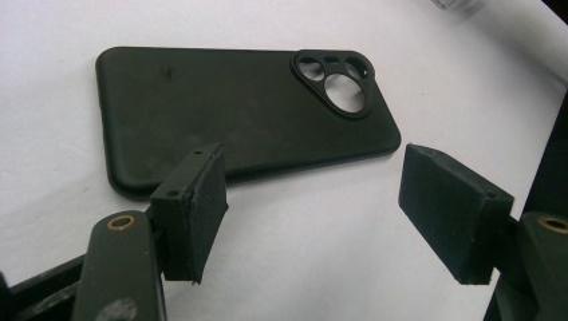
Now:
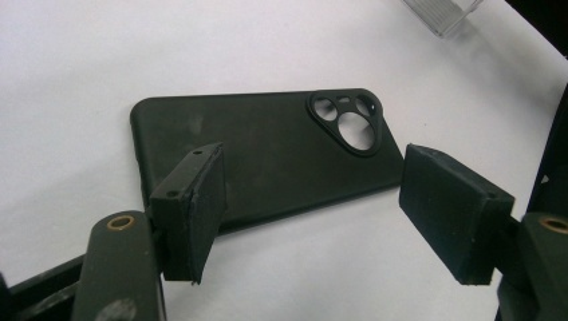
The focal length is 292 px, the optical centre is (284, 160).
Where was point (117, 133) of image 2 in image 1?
[81, 82]
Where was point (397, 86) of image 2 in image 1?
[393, 54]
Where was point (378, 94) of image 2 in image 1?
[370, 57]
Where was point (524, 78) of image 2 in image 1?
[533, 54]
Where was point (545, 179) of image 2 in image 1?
[553, 157]
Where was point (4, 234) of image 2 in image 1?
out of view
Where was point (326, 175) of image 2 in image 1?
[309, 136]
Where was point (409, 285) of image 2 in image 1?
[398, 256]
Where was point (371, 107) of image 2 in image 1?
[363, 71]
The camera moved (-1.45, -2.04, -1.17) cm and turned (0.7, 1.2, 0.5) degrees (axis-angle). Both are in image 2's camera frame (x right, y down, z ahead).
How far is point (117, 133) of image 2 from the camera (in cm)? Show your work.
Match in image 1: (81, 82)
Lens distortion: small
Without the rotation = (81, 82) rotated by (-0.7, -1.2, -0.5) degrees = (72, 86)
Disparity in y = 86 - 133 = -47 px
Pixels from centre = 86 - 160 = -74 px
Depth = (focal length * move down - pixels from centre * move ahead) / disparity = (292 * (-2.04) - (-74) * (-1.17)) / (-47) = (-595.68 - 86.58) / (-47) = -682.26 / (-47) = 14.5 cm
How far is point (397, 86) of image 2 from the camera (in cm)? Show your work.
Match in image 1: (393, 54)
Lens distortion: small
Without the rotation = (393, 54) rotated by (-0.7, -1.2, -0.5) degrees = (385, 58)
Disparity in y = 58 - 86 = -28 px
Pixels from centre = 58 - 160 = -102 px
Depth = (focal length * move down - pixels from centre * move ahead) / disparity = (292 * (-2.04) - (-102) * (-1.17)) / (-28) = (-595.68 - 119.34) / (-28) = -715.02 / (-28) = 25.5 cm
